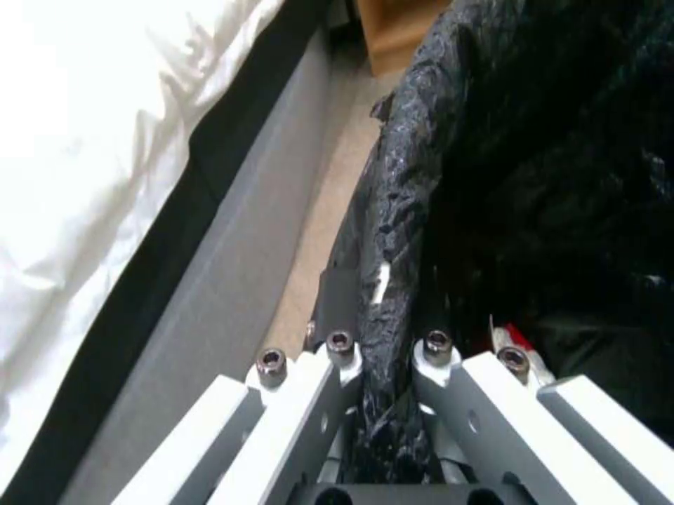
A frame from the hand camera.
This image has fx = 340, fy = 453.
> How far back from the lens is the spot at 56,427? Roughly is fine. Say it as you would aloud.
three hundred fifty-one millimetres
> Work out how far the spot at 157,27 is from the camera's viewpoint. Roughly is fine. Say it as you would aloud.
four hundred eighteen millimetres
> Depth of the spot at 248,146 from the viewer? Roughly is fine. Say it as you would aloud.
six hundred sixty-three millimetres
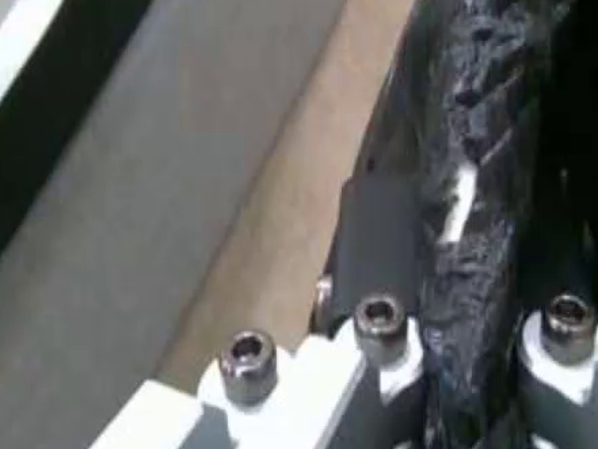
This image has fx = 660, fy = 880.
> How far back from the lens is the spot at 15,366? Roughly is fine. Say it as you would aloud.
four hundred ninety-one millimetres
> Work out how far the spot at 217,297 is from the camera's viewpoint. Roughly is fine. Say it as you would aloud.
six hundred twenty-nine millimetres
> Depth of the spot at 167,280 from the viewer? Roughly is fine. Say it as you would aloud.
six hundred millimetres
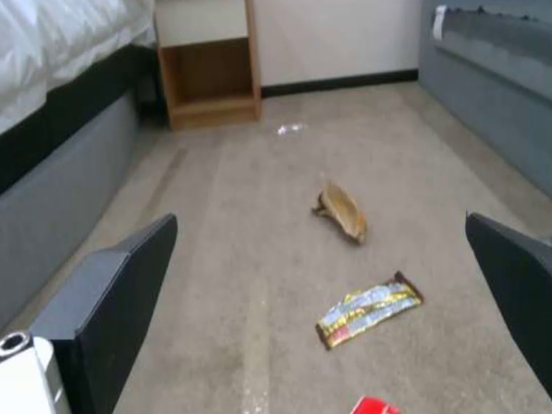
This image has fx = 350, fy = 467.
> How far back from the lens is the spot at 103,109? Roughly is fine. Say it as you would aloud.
one thousand one hundred seventy-four millimetres
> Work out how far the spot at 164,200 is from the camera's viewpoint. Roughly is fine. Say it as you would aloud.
one thousand ninety-six millimetres
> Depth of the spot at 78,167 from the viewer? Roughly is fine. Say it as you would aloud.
nine hundred sixty-two millimetres
